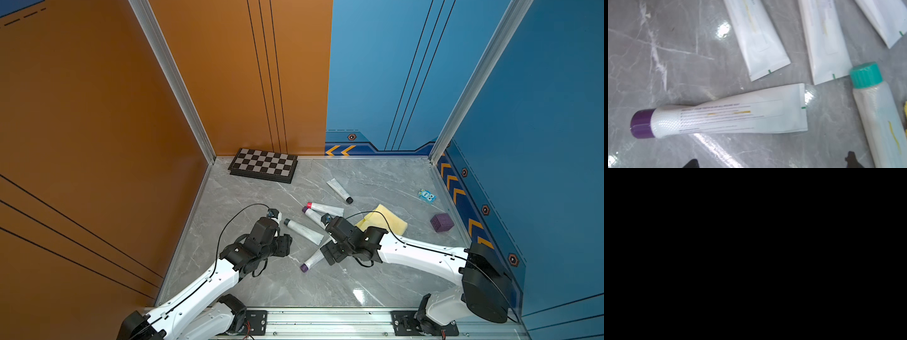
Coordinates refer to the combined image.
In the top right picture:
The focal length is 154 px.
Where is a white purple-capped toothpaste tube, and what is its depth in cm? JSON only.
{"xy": [724, 114], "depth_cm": 16.4}
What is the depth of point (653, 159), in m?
0.171
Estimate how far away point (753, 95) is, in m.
0.176
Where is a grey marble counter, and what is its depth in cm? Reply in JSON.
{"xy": [618, 41], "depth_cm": 18.0}
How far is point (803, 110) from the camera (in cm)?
17.5
